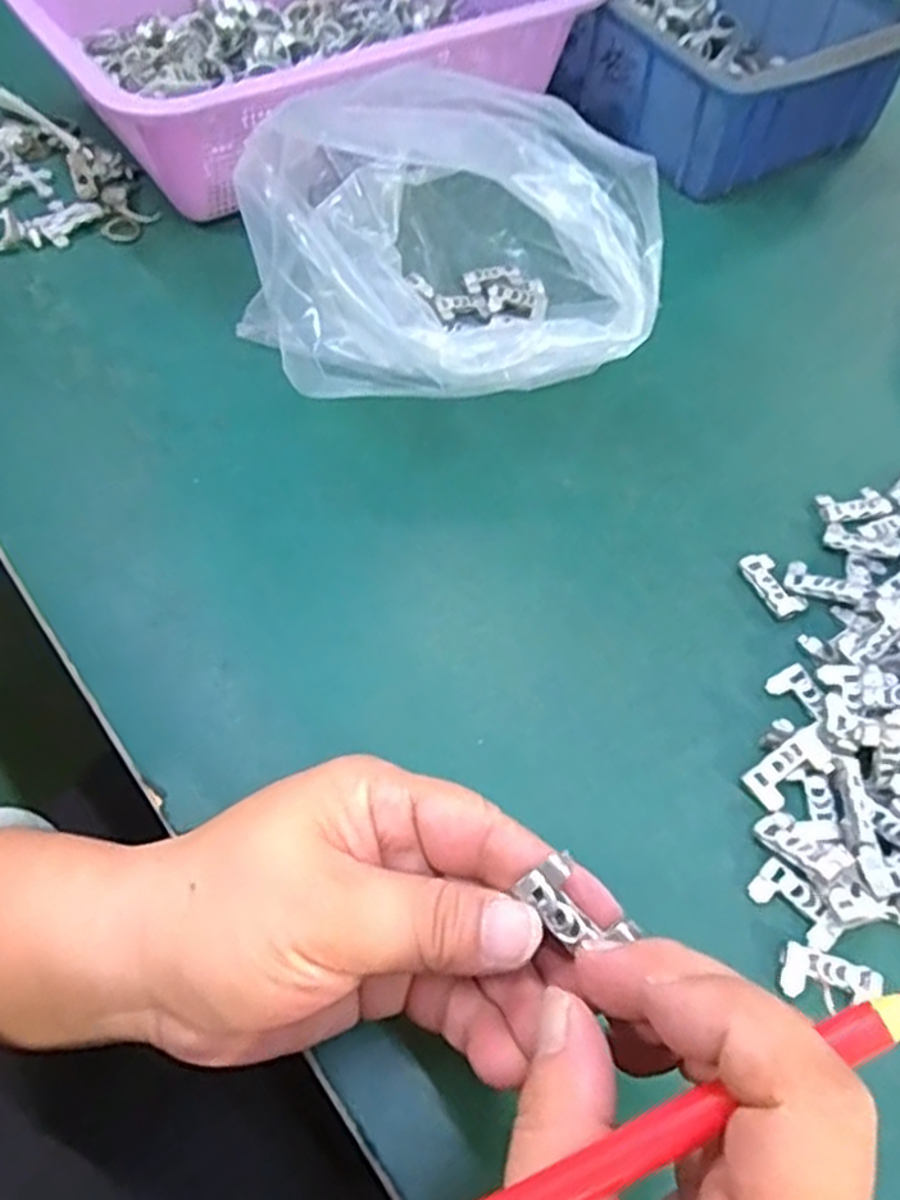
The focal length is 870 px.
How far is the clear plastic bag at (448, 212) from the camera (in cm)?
38.9
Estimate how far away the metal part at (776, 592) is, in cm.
35.9
